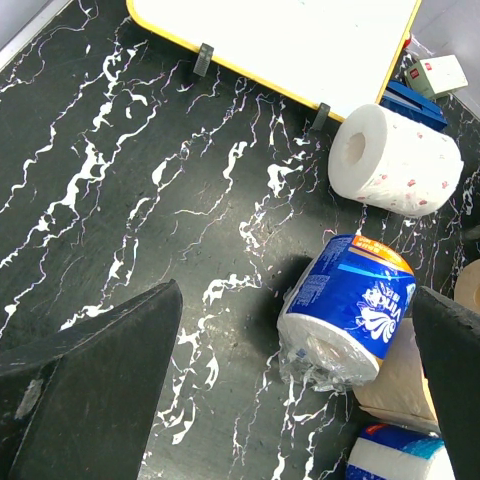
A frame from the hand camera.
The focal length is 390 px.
[request] With the gripper at the image centre, which of its sides is less likely to bump the blue-wrapped roll, left or right?
[reply] left
[request] Relative to the gripper in the camera image, which side does the blue-wrapped roll leave unoccupied, right or left?
[reply] left
